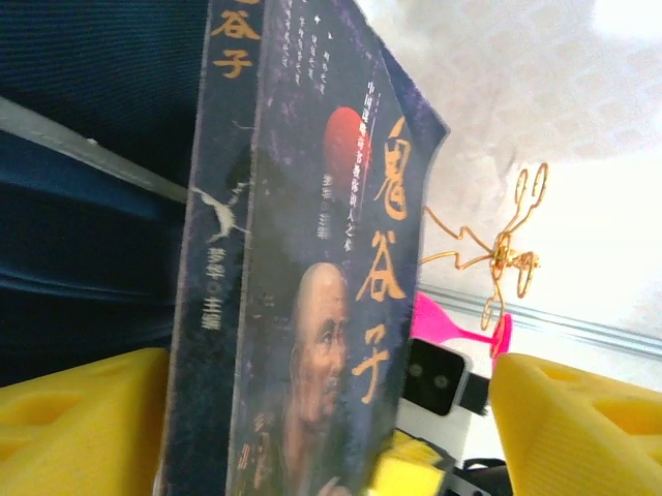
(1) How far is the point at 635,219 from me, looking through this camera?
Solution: 55.9 cm.
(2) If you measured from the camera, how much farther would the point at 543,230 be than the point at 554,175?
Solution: 9.4 cm.
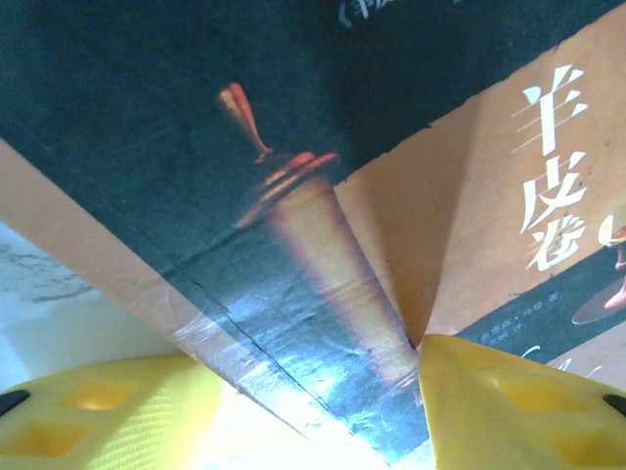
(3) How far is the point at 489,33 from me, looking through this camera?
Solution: 5.7 cm.
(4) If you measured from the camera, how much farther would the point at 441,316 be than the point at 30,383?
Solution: 2.8 cm.
